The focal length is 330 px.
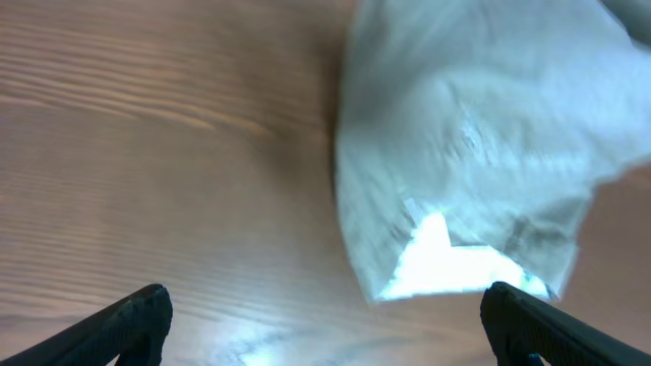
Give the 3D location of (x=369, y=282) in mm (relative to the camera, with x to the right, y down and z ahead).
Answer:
(40, 96, 322)

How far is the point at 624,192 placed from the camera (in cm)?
36.7

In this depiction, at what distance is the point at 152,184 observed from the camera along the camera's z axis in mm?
314

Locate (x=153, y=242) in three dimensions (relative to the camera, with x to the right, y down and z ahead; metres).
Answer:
(-0.164, 0.055, 0.307)

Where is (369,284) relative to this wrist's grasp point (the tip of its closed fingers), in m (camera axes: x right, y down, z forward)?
(0.041, 0.065, 0.227)

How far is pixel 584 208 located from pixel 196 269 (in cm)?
41.0

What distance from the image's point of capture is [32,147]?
0.31 metres

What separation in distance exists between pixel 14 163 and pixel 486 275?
46.2 centimetres

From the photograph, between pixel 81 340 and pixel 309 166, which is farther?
pixel 309 166

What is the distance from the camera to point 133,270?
30.1cm

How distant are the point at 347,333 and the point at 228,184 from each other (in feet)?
0.60

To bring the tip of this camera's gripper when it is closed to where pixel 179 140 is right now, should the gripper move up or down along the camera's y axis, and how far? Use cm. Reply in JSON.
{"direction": "up", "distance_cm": 7.6}

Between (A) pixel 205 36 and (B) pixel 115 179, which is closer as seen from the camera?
(B) pixel 115 179

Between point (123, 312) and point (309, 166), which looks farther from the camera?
point (309, 166)

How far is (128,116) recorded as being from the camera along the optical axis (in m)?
0.32

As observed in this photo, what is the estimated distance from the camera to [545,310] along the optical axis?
72mm

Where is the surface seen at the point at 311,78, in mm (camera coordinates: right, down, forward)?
(-18, -110, 346)

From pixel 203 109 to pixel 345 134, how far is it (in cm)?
14.4

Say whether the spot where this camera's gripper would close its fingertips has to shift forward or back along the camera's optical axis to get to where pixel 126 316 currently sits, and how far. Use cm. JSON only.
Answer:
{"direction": "back", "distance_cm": 2.0}

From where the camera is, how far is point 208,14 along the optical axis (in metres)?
0.34

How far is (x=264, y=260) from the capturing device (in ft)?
1.03

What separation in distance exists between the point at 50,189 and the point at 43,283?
84 millimetres

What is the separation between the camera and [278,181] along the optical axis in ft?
1.07

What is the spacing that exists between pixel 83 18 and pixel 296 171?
26.4 cm

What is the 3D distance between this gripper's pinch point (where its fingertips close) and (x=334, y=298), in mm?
235
